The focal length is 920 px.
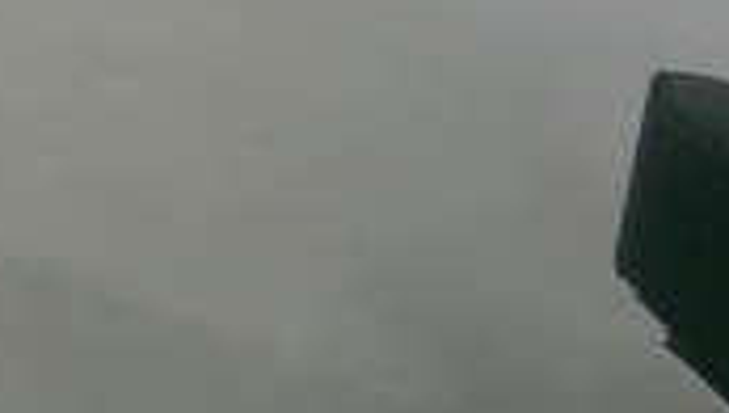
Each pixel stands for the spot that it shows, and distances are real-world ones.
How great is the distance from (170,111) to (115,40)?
0.016 m

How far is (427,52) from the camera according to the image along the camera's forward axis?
147 mm

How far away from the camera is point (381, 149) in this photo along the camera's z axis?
0.451ft

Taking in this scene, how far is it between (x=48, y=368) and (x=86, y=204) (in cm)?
2.4

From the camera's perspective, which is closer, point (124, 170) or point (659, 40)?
point (124, 170)

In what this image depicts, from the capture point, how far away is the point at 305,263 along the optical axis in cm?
12.7

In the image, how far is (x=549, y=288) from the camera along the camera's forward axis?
0.133 metres

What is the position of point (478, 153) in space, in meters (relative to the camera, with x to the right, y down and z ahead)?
(0.016, -0.008, 0.140)

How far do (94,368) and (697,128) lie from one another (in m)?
0.074

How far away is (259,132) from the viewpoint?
0.442ft

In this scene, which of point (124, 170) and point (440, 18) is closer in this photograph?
point (124, 170)

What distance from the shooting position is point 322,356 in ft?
0.401

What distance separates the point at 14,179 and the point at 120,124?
0.017 meters

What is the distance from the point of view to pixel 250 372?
0.392 feet

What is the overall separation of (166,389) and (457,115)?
59 millimetres

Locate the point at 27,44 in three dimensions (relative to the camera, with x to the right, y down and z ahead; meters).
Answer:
(-0.052, -0.025, 0.133)

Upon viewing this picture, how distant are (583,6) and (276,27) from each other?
5.0 centimetres

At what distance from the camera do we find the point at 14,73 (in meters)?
0.131

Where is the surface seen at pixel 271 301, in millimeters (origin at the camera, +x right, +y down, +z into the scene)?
(-13, 13, 124)

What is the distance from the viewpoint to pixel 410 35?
14.7cm
